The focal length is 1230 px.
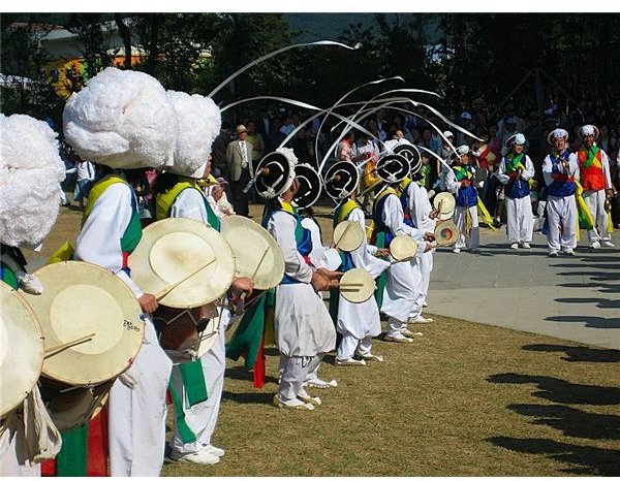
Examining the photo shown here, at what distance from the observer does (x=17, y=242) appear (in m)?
4.31

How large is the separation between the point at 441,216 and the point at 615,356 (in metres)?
3.26

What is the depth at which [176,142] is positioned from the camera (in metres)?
6.19

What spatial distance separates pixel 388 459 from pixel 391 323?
449 cm

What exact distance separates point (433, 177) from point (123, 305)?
18.4 metres

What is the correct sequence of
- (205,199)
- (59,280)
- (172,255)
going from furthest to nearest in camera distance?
(205,199) → (172,255) → (59,280)

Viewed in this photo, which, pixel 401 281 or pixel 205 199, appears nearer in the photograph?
pixel 205 199

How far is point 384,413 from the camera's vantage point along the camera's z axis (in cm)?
827

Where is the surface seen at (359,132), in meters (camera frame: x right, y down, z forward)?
(0.91, -2.01, 22.94)

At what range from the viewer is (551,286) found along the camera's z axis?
47.7ft

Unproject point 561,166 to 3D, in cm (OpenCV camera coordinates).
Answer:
(369, -108, 1805)

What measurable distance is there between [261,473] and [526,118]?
19.5 metres

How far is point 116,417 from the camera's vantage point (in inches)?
212

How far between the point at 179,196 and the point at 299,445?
5.84 ft

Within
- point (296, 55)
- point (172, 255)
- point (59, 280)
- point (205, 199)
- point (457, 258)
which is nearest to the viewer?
point (59, 280)

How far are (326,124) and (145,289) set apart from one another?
20716mm

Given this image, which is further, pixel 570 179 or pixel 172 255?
pixel 570 179

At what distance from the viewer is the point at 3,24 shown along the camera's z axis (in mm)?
27266

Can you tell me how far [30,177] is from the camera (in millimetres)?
4324

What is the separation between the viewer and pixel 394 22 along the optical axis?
28297mm

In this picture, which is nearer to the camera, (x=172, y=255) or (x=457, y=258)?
(x=172, y=255)

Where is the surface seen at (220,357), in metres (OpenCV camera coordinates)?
(-0.51, 0.66, 6.97)

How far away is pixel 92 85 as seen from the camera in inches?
214
